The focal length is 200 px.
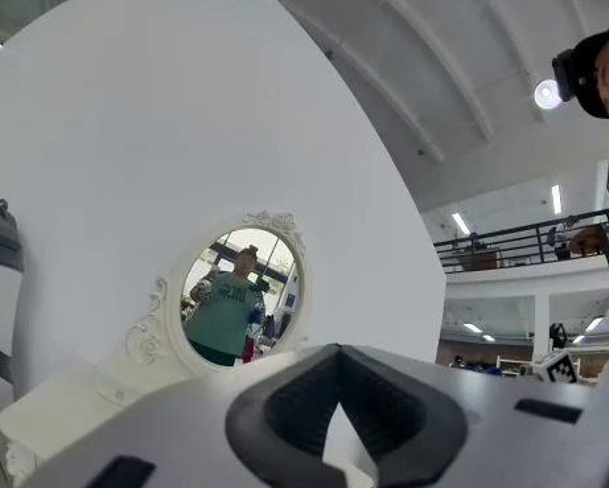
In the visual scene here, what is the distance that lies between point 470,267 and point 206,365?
4.56 m

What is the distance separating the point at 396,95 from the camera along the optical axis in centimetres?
382.6

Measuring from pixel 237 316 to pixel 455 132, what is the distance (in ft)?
19.14

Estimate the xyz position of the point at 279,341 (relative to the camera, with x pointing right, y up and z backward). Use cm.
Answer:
(-11.5, -41.6, -80.9)

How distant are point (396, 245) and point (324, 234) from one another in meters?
0.65

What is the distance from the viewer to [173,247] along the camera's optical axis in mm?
682

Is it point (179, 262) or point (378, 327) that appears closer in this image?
point (179, 262)

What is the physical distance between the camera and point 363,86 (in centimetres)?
395.0

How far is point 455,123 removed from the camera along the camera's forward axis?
3600mm

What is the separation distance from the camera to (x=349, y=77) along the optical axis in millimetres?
3913

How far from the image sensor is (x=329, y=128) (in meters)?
1.18

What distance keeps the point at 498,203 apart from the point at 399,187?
485.6 centimetres

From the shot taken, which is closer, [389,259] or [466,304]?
[389,259]

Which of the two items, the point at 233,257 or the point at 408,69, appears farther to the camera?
the point at 408,69

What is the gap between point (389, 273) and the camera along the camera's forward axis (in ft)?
4.02

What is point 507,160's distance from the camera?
327.1 centimetres

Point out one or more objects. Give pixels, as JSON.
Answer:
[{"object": "mirror", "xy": [235, 296]}]

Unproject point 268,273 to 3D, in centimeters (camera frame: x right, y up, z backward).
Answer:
(-15.5, -12.5, -86.4)
